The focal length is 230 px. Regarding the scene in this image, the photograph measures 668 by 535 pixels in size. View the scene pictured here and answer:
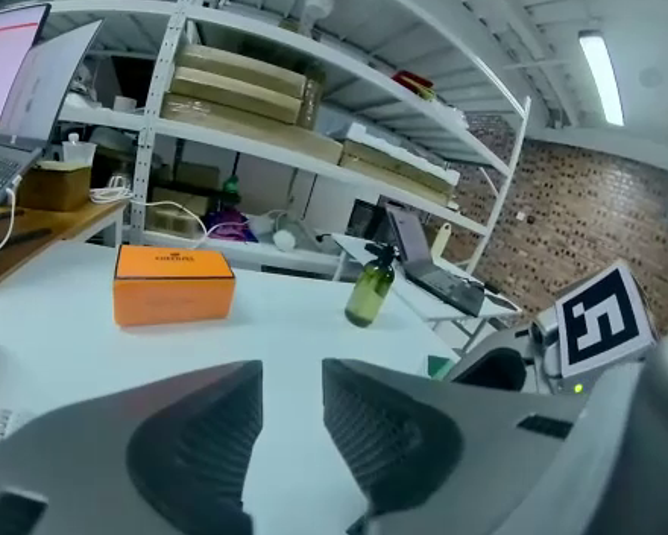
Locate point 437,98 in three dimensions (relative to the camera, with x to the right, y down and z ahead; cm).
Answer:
(102.3, -152.0, 176.7)

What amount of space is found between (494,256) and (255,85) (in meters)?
4.443

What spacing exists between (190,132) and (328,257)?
85.3cm

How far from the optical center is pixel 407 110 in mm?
1095

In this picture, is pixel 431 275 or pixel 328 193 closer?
pixel 431 275

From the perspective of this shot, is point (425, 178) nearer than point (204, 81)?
No

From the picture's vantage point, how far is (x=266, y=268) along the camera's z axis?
1.069 m

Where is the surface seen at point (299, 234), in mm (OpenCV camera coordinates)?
(-192, -186, 1289)

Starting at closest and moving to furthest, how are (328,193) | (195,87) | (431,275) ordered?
(195,87) → (431,275) → (328,193)

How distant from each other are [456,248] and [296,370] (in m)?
4.877

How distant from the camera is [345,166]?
1.040 m

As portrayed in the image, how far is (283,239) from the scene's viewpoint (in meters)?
1.114

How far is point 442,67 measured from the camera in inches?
49.29

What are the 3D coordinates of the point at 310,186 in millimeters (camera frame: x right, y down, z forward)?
(-313, -1149, 3109)

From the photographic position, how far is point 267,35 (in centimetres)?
59.9

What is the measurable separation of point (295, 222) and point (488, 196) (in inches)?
163.59

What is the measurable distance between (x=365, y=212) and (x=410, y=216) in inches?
24.41

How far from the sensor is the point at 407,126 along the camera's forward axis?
1.429m

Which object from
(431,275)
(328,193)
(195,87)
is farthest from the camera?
(328,193)

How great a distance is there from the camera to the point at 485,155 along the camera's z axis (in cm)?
135.9

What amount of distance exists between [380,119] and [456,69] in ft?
2.181

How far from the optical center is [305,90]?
853 mm

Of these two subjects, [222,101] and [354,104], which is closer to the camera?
[222,101]
